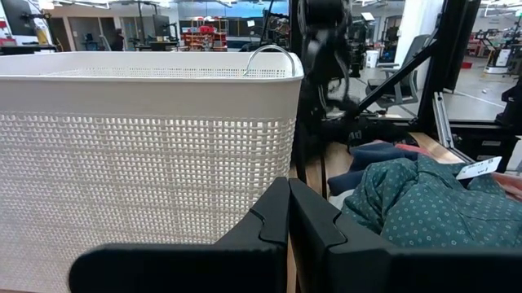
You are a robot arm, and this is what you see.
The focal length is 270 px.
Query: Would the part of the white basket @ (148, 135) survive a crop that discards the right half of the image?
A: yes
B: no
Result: A
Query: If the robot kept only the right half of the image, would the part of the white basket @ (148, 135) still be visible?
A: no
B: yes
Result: A
